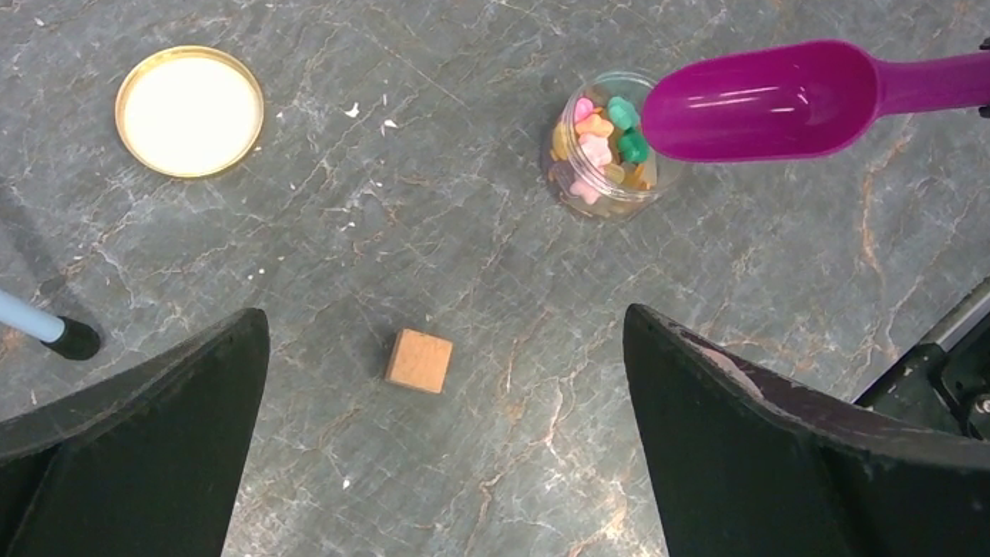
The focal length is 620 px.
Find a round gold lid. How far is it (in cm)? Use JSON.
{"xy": [187, 104], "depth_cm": 37.8}
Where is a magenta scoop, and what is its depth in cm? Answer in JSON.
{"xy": [775, 104], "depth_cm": 32.5}
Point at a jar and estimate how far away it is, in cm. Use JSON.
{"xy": [611, 190], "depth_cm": 38.0}
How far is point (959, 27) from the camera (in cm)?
51.9
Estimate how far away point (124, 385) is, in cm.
9.5
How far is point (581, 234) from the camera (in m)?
0.411
